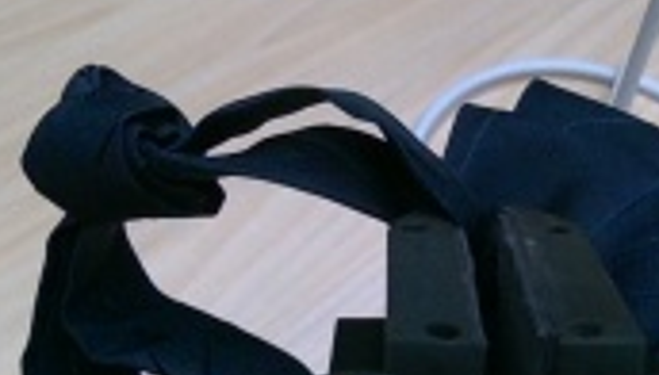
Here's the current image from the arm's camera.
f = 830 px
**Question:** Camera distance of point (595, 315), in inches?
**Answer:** Around 3.2 inches.

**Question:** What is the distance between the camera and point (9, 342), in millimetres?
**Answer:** 273 millimetres.

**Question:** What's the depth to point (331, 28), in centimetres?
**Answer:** It's 36.5 centimetres away.

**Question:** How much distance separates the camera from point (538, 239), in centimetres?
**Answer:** About 10.1 centimetres from the camera.

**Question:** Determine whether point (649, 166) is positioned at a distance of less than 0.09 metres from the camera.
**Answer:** no

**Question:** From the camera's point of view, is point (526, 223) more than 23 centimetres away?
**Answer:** no

